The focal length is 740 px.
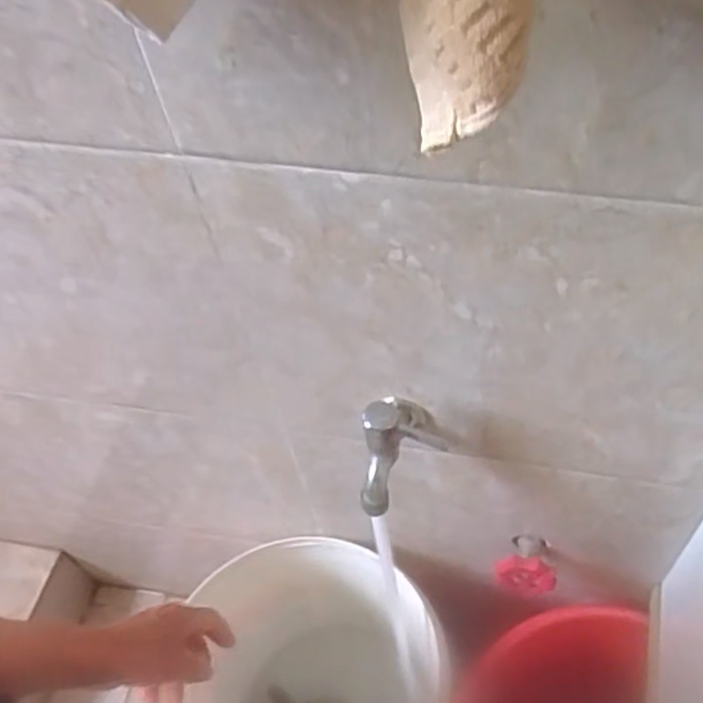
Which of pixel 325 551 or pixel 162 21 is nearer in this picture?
pixel 162 21

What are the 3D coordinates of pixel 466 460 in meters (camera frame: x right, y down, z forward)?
(0.104, 0.099, 0.655)

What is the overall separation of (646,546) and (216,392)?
44.1 centimetres

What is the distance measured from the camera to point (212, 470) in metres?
0.788

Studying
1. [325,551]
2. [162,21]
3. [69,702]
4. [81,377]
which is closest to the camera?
[162,21]

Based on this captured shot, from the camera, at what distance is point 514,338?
0.506 metres

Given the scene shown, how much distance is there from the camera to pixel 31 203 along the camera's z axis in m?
0.524

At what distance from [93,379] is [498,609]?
2.343ft

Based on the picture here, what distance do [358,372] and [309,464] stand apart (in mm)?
181

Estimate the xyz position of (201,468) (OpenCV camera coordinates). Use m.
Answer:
(-0.155, 0.125, 0.790)

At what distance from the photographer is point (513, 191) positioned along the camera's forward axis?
1.352 feet

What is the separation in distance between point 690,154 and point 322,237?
22.0 centimetres

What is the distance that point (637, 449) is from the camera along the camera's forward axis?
0.568 meters

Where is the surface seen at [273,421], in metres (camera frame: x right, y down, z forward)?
(-0.069, 0.065, 0.675)

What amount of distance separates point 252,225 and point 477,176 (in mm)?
153

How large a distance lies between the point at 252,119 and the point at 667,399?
0.335 metres

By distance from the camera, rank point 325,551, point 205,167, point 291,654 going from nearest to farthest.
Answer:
point 205,167, point 325,551, point 291,654

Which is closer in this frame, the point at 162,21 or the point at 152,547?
the point at 162,21

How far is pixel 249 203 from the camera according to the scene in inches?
18.64

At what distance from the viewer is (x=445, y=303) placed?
497 mm

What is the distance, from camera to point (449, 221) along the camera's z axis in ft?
1.449

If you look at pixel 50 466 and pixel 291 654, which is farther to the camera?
pixel 291 654

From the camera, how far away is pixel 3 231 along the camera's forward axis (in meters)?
0.554
